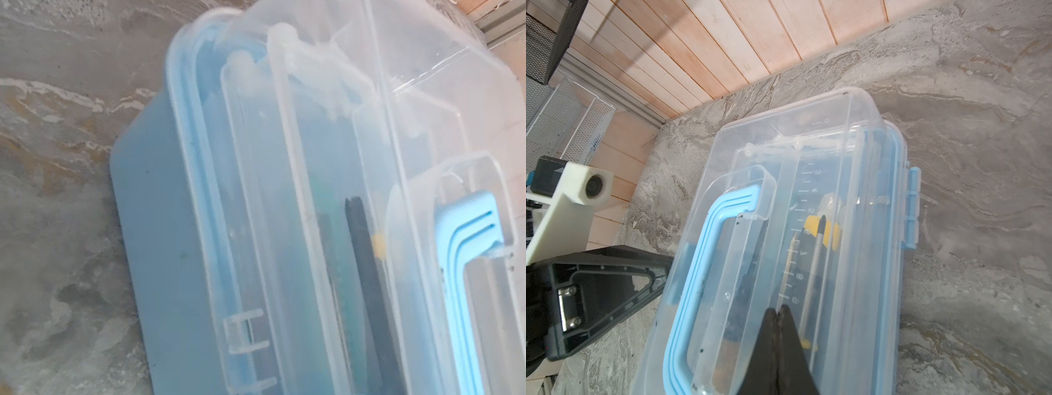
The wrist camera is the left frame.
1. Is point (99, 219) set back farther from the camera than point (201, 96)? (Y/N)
Y
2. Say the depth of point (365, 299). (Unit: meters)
about 0.109 meters
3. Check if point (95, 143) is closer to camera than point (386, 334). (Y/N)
N
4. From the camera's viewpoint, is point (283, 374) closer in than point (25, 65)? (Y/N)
Y
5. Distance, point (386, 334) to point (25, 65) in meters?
about 0.165 meters
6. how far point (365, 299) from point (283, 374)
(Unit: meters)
about 0.031 meters
